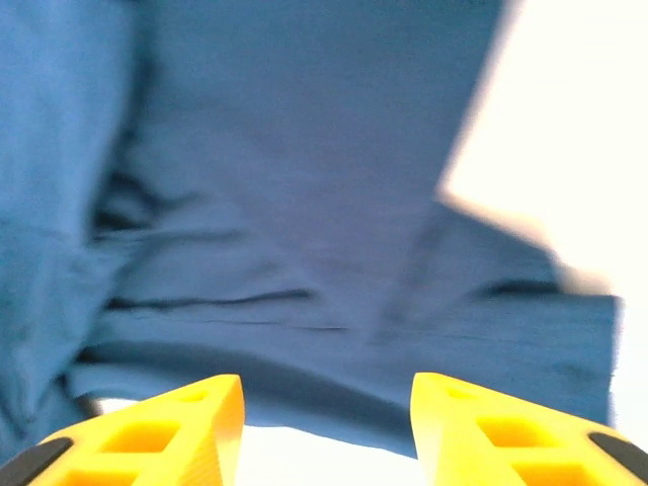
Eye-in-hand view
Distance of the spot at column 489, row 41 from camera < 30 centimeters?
yes
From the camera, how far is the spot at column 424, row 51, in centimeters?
15.0 centimeters.
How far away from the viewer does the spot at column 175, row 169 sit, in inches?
8.7 inches.
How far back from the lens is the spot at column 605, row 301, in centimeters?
Roughly 14.4 centimeters from the viewpoint.
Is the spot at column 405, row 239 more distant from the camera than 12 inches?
no
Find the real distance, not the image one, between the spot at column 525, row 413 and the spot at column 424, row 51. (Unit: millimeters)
Just about 131 millimeters.
